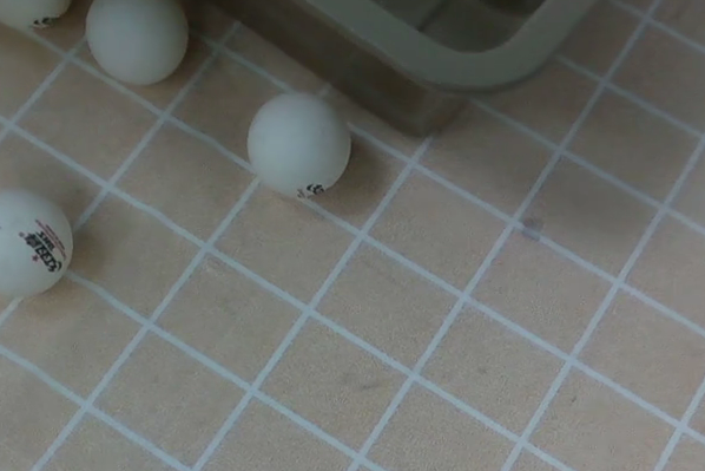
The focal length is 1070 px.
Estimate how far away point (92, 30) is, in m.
0.42
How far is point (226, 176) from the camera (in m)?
0.43
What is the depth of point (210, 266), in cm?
41.7
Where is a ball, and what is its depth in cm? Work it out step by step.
Position in the image: (13, 233)
Endpoints: (15, 190), (15, 296)
Size in the image = 296 − 190 = 106 px
Actual size ≈ 3.8 cm
Depth = focal length × actual size ÷ size in the image = 1070 × 3.8 ÷ 106 = 38.4 cm
